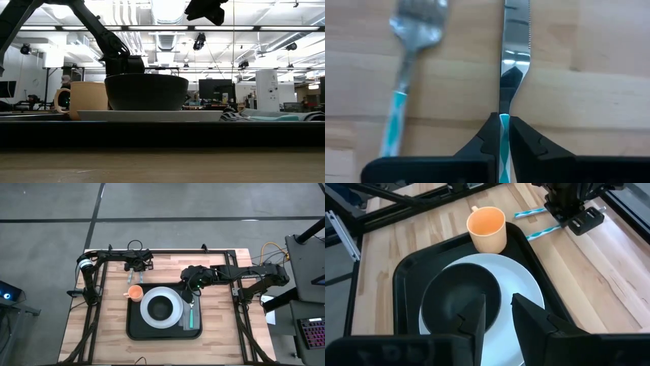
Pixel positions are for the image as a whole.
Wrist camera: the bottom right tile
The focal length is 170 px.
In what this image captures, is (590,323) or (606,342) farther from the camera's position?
(590,323)

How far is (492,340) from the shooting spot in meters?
0.326

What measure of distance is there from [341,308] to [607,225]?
2.360ft

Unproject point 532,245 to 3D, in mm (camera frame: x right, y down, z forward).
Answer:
(115, -72, 418)

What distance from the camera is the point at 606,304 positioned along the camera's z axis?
324 mm

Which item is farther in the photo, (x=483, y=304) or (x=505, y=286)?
(x=505, y=286)

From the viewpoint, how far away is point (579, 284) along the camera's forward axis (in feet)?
1.155

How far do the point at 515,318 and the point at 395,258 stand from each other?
0.483 metres

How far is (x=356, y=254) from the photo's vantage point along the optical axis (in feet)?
1.653

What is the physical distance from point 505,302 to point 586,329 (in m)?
0.160

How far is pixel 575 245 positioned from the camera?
39.5cm

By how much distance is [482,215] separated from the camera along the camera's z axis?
1.252 feet

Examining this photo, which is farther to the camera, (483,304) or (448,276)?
(448,276)

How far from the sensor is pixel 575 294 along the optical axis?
0.344 meters

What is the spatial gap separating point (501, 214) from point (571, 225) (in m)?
0.144

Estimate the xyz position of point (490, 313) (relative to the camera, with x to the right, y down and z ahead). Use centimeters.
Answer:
(0.7, 7.1, 29.6)

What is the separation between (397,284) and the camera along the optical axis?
16.55 inches
